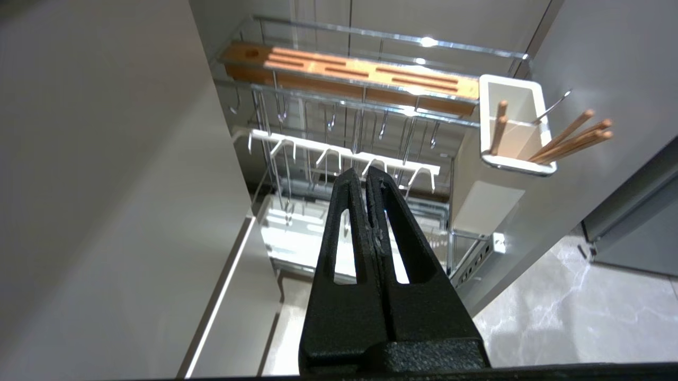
Q: Roughly how far is the point at (643,197) from the point at (506,21) in the actual scene? No need to be exact.
A: 63 cm
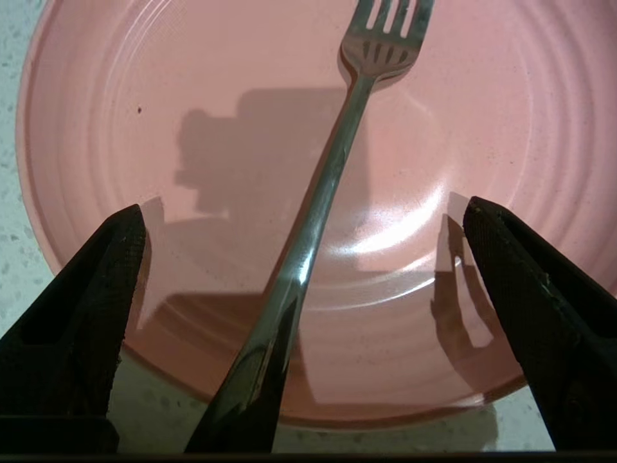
Q: Roughly how far is the silver fork at (322,186) from the pink plate at (166,128) in the actual scene? No need to be exact.
A: 6 cm
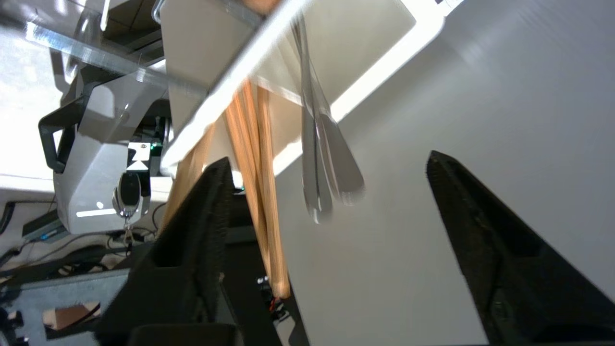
Q: Roughly how far is the chopsticks at (259,192) from the point at (104,148) in the actual scene? No need to be exact.
A: 51 cm
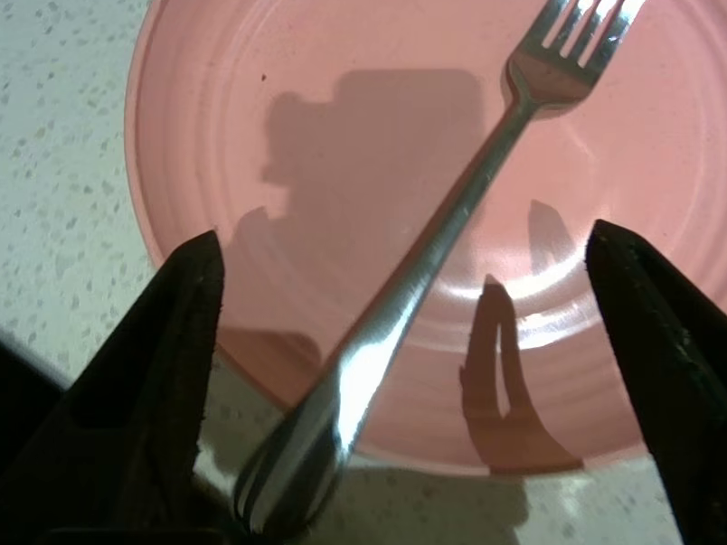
Q: Roughly how far is the point at (383,242) from the pink plate at (726,170) in the actual scene? No need to be exact.
A: 10 cm
